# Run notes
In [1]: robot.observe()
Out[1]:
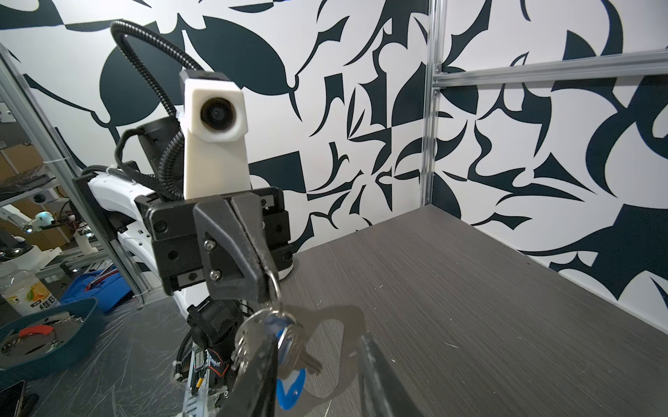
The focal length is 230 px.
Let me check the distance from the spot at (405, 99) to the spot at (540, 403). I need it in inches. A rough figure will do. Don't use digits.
twenty-nine inches
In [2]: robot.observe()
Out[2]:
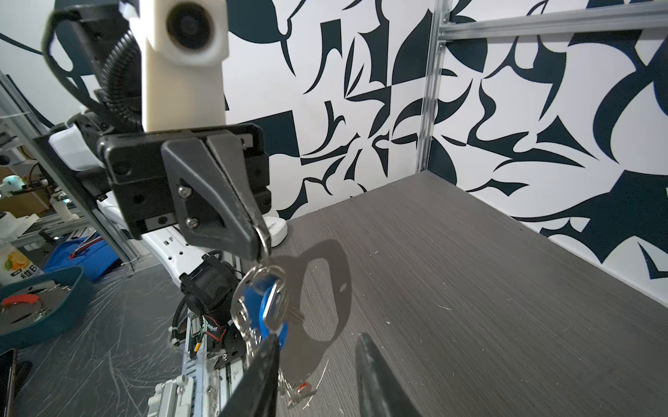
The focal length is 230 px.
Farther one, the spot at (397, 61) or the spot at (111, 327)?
the spot at (397, 61)
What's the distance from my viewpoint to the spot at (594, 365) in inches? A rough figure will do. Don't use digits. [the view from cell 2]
fourteen inches
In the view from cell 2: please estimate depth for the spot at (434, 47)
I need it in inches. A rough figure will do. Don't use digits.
twenty-eight inches
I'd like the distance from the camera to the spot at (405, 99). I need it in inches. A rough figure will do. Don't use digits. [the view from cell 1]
thirty inches
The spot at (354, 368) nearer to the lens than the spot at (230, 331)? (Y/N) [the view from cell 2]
Y
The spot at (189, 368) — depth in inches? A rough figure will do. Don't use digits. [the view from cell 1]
nineteen inches
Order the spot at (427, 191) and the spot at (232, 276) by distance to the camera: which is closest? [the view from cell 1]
the spot at (232, 276)
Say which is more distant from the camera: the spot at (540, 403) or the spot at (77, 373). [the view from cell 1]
the spot at (77, 373)
